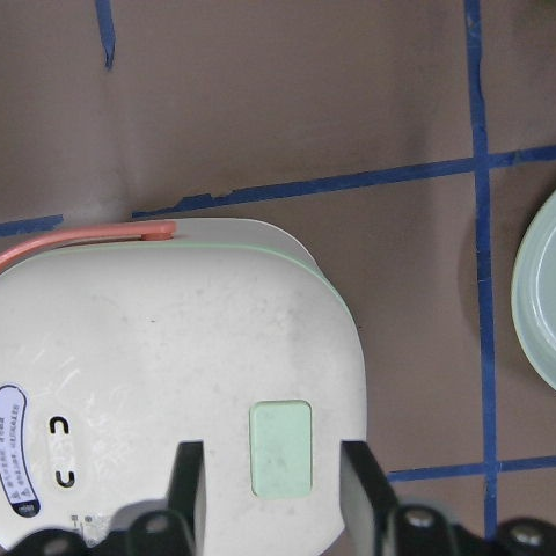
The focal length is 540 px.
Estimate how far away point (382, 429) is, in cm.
41.9
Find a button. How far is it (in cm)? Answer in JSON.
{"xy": [282, 445], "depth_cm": 22.3}
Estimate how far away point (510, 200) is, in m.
0.38
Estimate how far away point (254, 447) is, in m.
0.22
